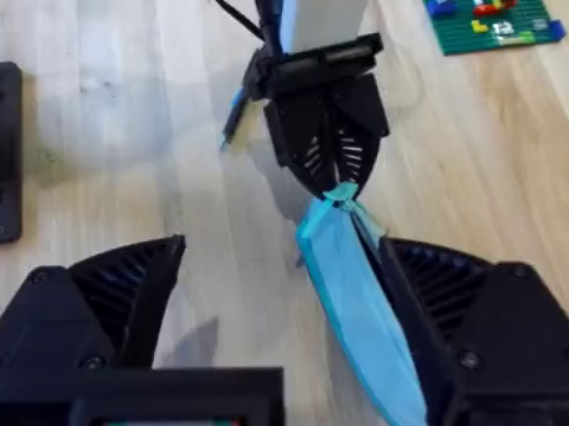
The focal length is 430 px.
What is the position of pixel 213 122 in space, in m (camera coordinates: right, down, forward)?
(-0.077, -0.099, 0.469)

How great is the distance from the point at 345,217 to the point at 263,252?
10.3 cm

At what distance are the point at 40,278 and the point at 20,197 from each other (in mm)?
334

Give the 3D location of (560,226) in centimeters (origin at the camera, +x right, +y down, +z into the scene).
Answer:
(29.5, 1.5, 46.8)

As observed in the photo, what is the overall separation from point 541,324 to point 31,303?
14.6 centimetres

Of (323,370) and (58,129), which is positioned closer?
(323,370)

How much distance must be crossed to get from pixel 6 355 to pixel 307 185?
0.850 ft

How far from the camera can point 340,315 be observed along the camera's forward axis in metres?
0.384

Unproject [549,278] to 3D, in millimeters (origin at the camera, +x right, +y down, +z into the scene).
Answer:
(271, 67, 448)

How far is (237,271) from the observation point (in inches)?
16.50

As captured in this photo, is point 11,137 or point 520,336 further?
point 11,137

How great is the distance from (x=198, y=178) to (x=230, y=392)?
1.201 ft

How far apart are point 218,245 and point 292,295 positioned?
0.086m

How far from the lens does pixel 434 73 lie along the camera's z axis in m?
0.518

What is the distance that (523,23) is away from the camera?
0.549 meters

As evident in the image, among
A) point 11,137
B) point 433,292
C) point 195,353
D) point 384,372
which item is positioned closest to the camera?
point 433,292

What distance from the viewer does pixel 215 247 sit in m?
0.424

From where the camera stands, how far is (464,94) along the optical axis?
513 mm

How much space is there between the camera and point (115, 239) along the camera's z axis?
1.368ft

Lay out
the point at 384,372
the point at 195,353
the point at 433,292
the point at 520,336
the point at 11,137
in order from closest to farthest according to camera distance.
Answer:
the point at 520,336
the point at 433,292
the point at 384,372
the point at 195,353
the point at 11,137

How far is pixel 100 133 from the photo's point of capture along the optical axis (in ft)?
1.484

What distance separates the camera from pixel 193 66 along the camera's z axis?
0.489 metres

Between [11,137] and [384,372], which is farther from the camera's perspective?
[11,137]
